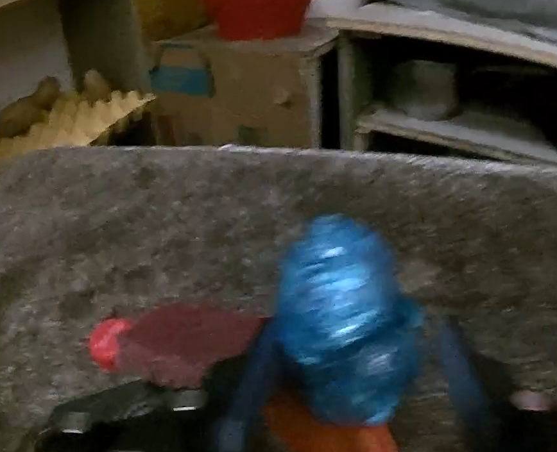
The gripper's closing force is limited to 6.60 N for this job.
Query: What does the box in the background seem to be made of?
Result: It seems to be made of cardboard.
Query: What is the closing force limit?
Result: 6.60 N
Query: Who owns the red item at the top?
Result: I can't tell who owns it from the photo.
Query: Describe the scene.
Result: A shiny, crumpled blue item sits on a rough grey-brown surface, near a dark reddish object with a bright red end. Blurry dark shapes, probably the gripper, show along the bottom edge. Behind are a cardboard box with something red on top, a yellowish egg-tray-like item and some shelves.
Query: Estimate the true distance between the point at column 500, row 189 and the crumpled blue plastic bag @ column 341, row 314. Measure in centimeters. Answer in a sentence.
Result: The straight-line distance between the point at column 500, row 189 and the crumpled blue plastic bag @ column 341, row 314 is 23.0 cm.
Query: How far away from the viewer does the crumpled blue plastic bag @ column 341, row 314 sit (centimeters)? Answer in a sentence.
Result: The camera sees the crumpled blue plastic bag @ column 341, row 314 at a depth of 9.6 cm.
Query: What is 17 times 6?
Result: 17 times 6 is 102.
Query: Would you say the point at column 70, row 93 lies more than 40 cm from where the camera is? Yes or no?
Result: Yes.
